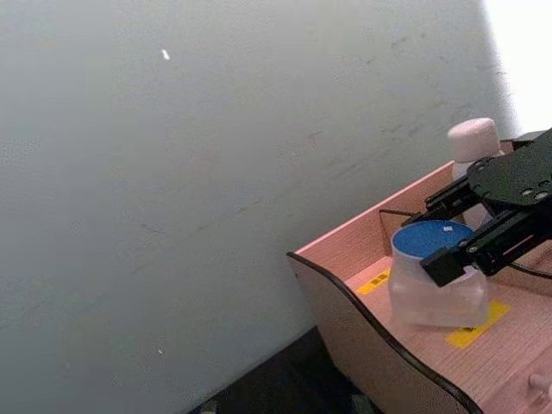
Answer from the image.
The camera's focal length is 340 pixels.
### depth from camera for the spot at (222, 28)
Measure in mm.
337 millimeters

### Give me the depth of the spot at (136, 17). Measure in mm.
310 millimeters

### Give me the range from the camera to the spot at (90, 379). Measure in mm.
371 millimeters

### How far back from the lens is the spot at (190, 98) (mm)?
341 millimeters

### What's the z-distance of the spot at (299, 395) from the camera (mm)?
373 millimeters

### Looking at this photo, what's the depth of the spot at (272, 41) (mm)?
356 millimeters

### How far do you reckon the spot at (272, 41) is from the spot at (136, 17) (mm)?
132 millimeters

